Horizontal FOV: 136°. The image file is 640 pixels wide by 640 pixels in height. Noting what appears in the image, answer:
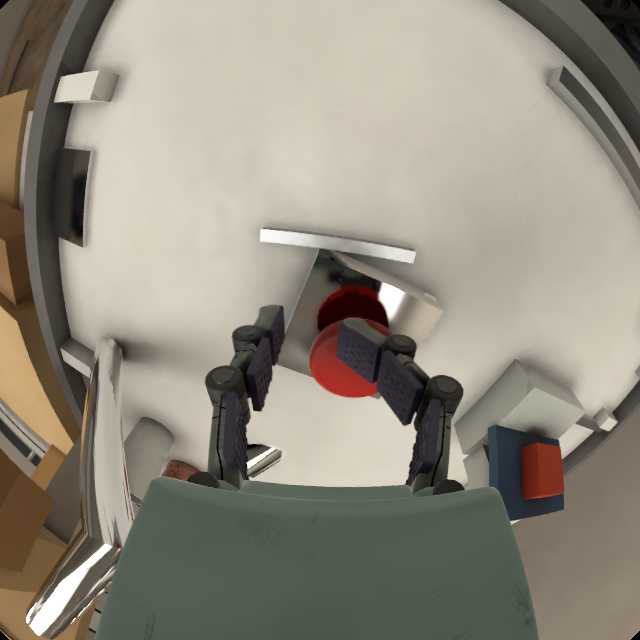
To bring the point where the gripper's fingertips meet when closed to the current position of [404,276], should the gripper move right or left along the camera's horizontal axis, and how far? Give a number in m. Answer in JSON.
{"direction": "right", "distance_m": 0.054}

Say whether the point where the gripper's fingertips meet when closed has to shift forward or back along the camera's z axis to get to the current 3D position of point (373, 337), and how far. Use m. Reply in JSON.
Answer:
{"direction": "back", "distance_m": 0.019}

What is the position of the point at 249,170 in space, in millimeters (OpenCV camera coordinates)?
(-45, -95, 149)

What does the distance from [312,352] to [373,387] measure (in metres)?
0.045

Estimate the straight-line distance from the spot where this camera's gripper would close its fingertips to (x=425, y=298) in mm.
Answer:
77

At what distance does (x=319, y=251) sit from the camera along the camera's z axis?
0.159m

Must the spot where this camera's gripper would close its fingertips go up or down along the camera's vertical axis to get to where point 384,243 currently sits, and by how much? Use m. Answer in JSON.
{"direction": "up", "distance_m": 0.060}

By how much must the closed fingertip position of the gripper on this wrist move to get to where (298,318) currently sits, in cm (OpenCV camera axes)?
(-1.9, -1.1, 3.7)

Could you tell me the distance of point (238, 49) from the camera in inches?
4.09

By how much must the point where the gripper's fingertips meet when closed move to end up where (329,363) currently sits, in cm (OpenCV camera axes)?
(0.1, 1.5, 1.6)

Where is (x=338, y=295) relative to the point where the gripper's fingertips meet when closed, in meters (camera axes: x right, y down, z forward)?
(0.007, -0.026, 0.026)

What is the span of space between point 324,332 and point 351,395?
0.157 feet

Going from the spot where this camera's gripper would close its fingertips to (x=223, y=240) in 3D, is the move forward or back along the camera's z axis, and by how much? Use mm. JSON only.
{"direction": "forward", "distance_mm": 35}

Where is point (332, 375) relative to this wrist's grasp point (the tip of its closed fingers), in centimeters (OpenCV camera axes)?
(0.3, 2.3, 2.0)

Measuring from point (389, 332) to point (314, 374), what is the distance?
0.169ft

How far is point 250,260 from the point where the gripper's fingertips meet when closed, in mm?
85

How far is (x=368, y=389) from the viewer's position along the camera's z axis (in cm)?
16.4

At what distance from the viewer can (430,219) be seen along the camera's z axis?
0.513 ft

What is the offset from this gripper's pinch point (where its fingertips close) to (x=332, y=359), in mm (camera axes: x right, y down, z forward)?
(3, 12, 14)

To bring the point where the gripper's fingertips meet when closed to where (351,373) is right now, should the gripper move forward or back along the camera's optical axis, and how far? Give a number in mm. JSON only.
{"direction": "forward", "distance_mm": 18}
